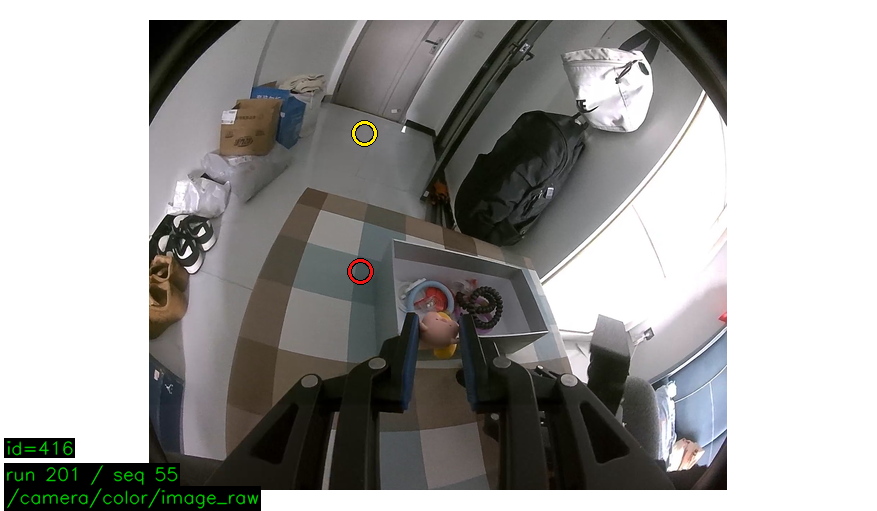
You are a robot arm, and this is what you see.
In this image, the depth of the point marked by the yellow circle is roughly 1487 millimetres.
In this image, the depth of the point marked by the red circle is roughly 240 millimetres.
